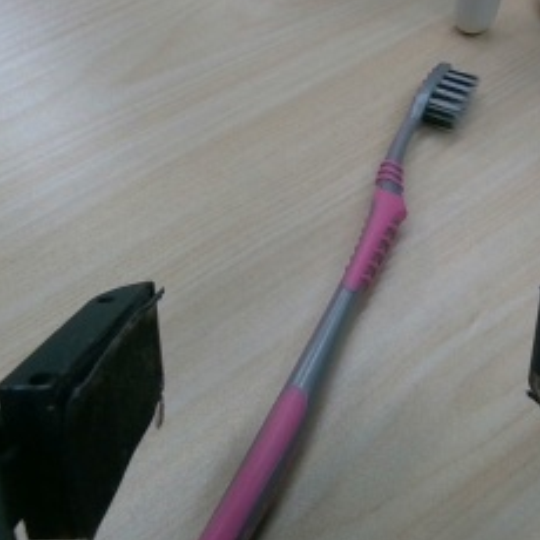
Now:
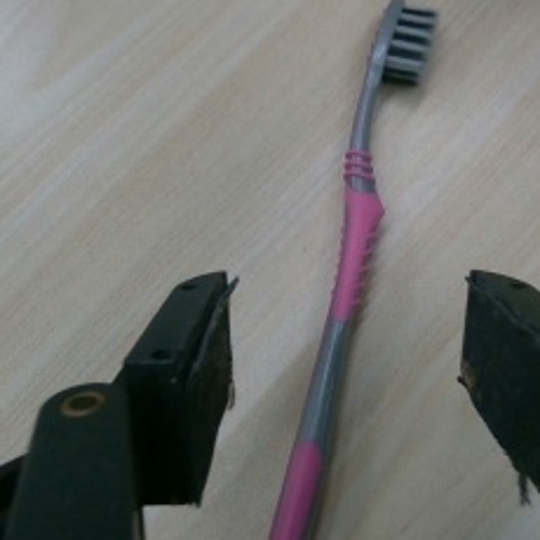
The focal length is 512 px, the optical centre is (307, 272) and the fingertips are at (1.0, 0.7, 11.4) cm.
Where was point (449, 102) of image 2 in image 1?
[479, 147]
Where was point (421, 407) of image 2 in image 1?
[420, 386]
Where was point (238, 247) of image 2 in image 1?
[265, 226]
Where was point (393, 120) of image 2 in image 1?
[426, 153]
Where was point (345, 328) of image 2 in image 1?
[354, 297]
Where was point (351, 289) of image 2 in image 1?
[364, 264]
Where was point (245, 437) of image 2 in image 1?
[230, 388]
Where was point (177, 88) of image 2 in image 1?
[243, 100]
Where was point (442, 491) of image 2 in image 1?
[425, 475]
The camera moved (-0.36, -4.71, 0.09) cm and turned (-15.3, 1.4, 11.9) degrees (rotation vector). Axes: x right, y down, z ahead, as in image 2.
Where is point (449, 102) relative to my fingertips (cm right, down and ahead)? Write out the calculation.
In image 1: (479, 147)
Lens distortion: small
With the camera's turn undone = (479, 147) rotated by (15.3, -1.4, -11.9) degrees = (437, -47)
Parallax in y = -47 − 102 = -149 px
Pixels from centre = -47 − 272 = -319 px
Depth = (focal length × move down − pixels from centre × move ahead) / parallax = (512 × (-4.71) − (-319) × 0.09) / (-149) = (-2411.52 − (-28.71)) / (-149) = -2382.81 / (-149) = 16.0 cm
Right of the camera = (x − centre x) × depth / focal length = (449 − 307) × 16.0 / 512 = 4.4 cm
Down from the camera = (y − centre y) × depth / focal length = (102 − 272) × 16.0 / 512 = -5.3 cm
From the fingertips = (right, down, depth) − fingertips = (4.4, -5.3, 16.0) − (1.0, 0.7, 11.4) = (3.4, -6.0, 4.6) cm
Between the fingers? no
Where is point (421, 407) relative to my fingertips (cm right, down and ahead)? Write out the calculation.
In image 1: (420, 386)
Lens distortion: small
With the camera's turn undone = (420, 386) rotated by (15.3, -1.4, -11.9) degrees = (412, 224)
Parallax in y = 224 − 407 = -183 px
Pixels from centre = 224 − 272 = -48 px
Depth = (focal length × move down − pixels from centre × move ahead) / parallax = (512 × (-4.71) − (-48) × 0.09) / (-183) = (-2411.52 − (-4.32)) / (-183) = -2407.2 / (-183) = 13.2 cm
Right of the camera = (x − centre x) × depth / focal length = (421 − 307) × 13.2 / 512 = 2.9 cm
Down from the camera = (y − centre y) × depth / focal length = (407 − 272) × 13.2 / 512 = 3.5 cm
From the fingertips = (right, down, depth) − fingertips = (2.9, 3.5, 13.2) − (1.0, 0.7, 11.4) = (1.9, 2.8, 1.8) cm
Between the fingers? no
